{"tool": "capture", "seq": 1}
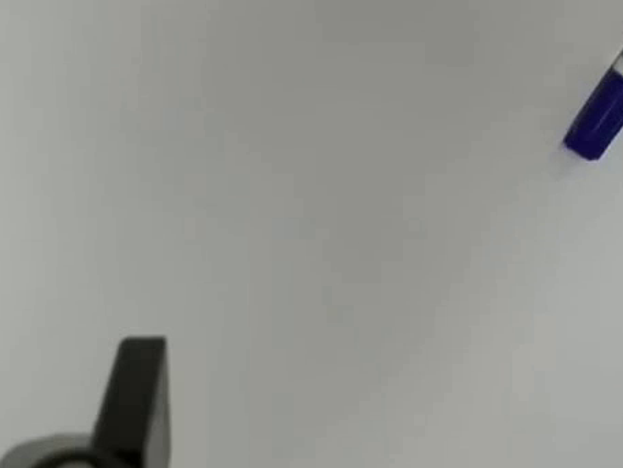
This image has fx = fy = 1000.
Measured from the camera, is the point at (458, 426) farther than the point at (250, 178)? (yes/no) Yes
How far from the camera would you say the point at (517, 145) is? 45.3 cm
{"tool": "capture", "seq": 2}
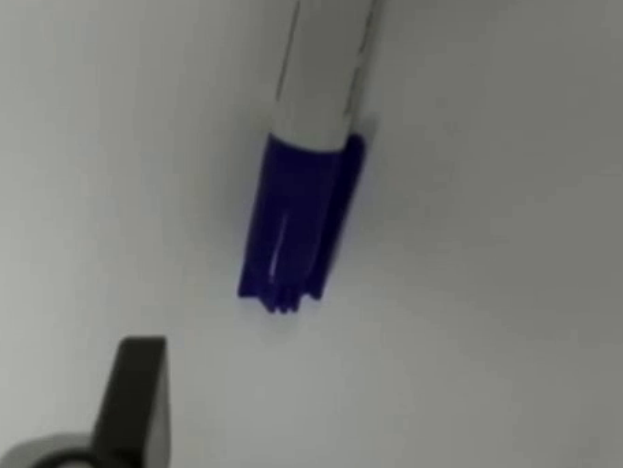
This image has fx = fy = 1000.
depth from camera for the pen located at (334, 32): 19.6 cm
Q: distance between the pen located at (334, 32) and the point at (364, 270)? 5.7 cm
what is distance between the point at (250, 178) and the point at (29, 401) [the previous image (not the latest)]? 16.4 cm
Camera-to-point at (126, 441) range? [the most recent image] 12.4 cm
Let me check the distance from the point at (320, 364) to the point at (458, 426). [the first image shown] 8.4 cm
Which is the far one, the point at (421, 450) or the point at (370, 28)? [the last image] The point at (421, 450)
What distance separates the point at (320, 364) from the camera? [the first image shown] 49.8 cm
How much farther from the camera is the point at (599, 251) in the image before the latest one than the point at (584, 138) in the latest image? 26.6 cm
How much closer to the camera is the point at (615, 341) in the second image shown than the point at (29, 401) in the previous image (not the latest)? 25.5 cm
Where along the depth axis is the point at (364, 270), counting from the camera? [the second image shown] 22.7 cm
